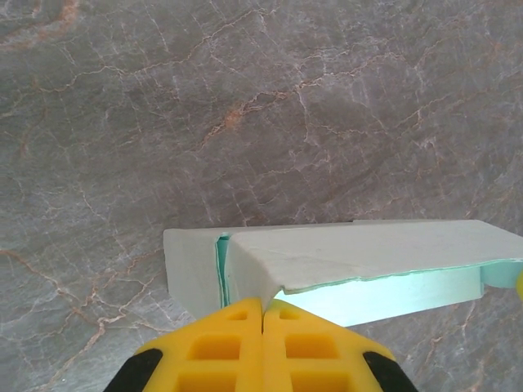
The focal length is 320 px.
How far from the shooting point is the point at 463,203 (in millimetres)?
336

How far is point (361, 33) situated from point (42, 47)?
0.247 meters

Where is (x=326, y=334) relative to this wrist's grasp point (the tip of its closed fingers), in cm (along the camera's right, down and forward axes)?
(1.4, -0.4, -2.3)

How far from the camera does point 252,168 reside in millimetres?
231

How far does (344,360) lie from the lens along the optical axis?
0.061 metres

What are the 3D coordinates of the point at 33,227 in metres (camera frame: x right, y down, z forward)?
(-0.121, 0.016, 0.171)

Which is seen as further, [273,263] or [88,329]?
[88,329]

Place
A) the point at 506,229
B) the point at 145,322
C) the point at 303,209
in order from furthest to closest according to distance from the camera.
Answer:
the point at 506,229, the point at 303,209, the point at 145,322

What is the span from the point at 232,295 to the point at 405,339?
237mm

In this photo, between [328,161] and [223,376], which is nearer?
[223,376]

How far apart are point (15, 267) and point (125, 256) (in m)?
0.054

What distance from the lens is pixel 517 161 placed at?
0.388m

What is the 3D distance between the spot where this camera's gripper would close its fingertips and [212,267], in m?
0.049

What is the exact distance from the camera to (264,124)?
23.7cm

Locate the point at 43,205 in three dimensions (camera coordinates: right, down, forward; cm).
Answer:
(-11.6, 0.5, 17.4)

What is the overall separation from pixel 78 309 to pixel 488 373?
39.8 cm

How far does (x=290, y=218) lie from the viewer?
0.793ft

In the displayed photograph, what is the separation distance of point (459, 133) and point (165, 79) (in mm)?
305

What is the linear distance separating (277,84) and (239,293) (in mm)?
178

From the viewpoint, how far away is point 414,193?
0.303 meters

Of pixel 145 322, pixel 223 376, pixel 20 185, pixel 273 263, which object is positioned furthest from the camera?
pixel 145 322

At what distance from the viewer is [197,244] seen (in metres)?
0.151

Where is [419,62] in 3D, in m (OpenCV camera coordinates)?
(0.162, -0.134, 0.318)

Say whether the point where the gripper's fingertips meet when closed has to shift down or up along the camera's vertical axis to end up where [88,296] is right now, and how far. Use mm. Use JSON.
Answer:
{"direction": "down", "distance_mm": 21}

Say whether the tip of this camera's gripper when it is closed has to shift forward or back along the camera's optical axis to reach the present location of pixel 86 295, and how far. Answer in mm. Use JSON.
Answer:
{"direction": "forward", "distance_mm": 86}

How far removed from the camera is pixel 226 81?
22.5 centimetres

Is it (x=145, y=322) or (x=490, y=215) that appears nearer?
(x=145, y=322)
